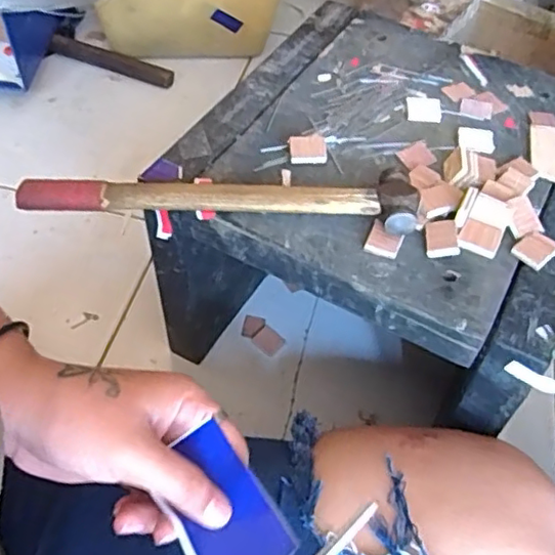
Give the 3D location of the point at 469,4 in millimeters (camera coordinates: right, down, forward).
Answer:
(197, -280, 647)

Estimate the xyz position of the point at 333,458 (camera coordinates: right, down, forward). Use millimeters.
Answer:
(32, 104, 357)

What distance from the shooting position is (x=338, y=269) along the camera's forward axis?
1.224ft

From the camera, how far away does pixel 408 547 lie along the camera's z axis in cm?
30.7

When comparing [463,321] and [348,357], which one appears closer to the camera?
[463,321]

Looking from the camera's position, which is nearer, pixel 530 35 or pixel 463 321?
pixel 463 321

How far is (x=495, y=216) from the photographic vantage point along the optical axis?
392 millimetres

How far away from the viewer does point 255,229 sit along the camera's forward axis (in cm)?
38.7

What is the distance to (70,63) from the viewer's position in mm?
821

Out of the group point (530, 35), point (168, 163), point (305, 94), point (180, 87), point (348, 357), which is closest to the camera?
point (168, 163)

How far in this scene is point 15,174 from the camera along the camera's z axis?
2.317ft

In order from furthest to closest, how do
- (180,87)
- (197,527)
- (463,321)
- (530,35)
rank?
1. (180,87)
2. (530,35)
3. (463,321)
4. (197,527)

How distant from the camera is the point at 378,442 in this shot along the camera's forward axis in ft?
1.21

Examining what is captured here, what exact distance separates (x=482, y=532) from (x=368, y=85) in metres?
0.33

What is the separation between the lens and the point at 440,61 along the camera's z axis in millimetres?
517

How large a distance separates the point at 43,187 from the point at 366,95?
0.24 meters

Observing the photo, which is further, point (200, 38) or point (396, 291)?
point (200, 38)

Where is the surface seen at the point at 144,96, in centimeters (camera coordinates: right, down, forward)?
(-16.7, -22.7, 80.0)

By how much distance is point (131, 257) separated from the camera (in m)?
0.64

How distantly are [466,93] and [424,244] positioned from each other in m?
0.17

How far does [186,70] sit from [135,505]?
66.0 cm

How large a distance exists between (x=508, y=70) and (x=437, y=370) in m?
0.26

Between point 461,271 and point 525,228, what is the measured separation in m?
0.05
